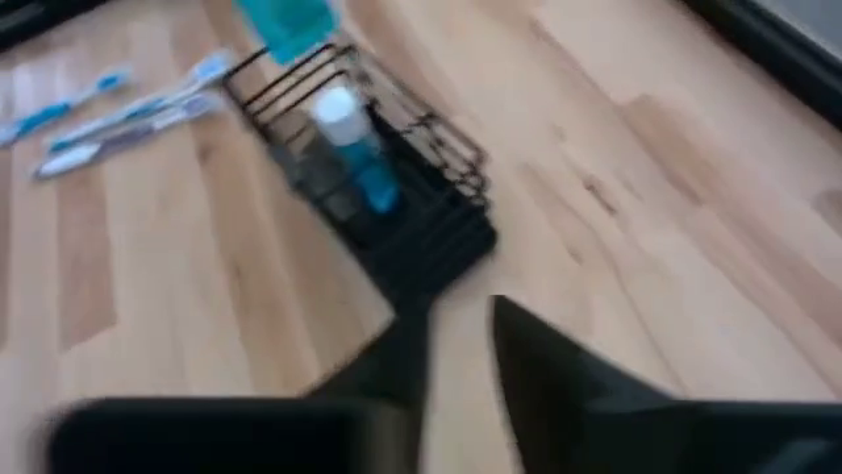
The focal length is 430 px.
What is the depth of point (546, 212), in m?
0.282
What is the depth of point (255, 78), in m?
0.389
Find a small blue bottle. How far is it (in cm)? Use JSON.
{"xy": [340, 117], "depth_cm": 21.4}
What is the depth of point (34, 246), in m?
0.356
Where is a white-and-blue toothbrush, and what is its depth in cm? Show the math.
Location: (208, 71)
Edge pixels: (56, 152), (232, 59)
Apparent size = √((232 - 56)² + (152 - 59)²) = 199 px
True size ≈ 18.3 cm
Distance from the camera = focal length × true size / apparent size = 430 × 18.3 / 199 = 39.5 cm
